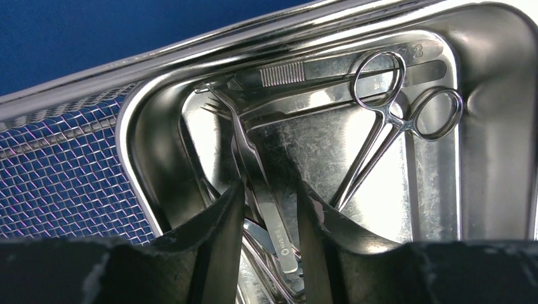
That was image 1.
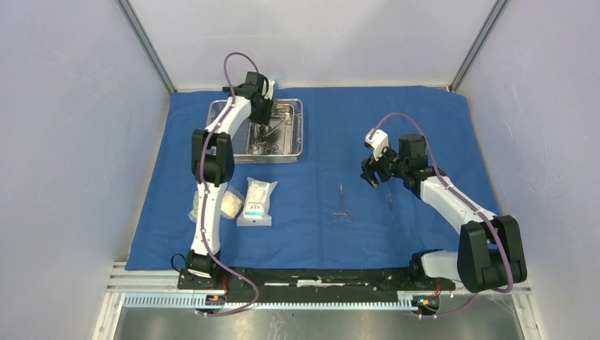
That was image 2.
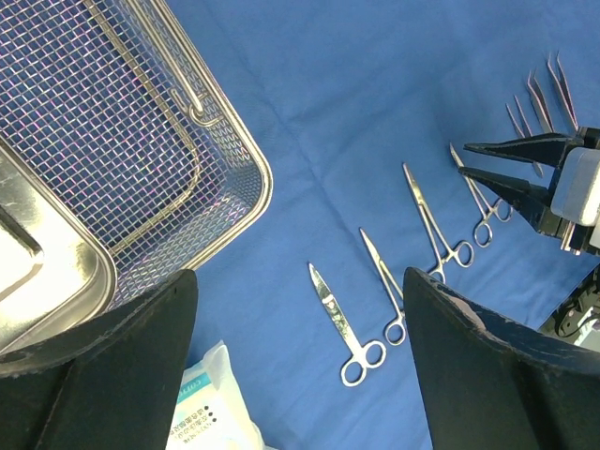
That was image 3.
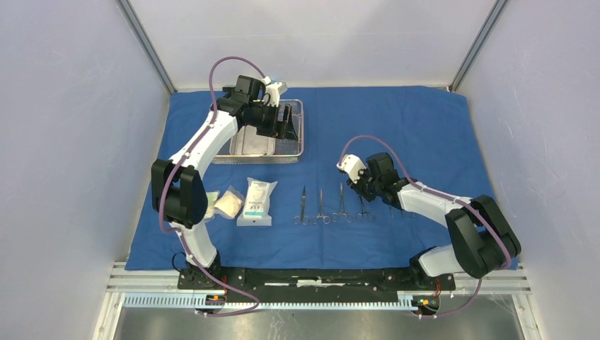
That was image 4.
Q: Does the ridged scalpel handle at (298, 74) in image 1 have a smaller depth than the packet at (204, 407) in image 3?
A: Yes
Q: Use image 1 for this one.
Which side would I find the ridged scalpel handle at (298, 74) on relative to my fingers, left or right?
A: right
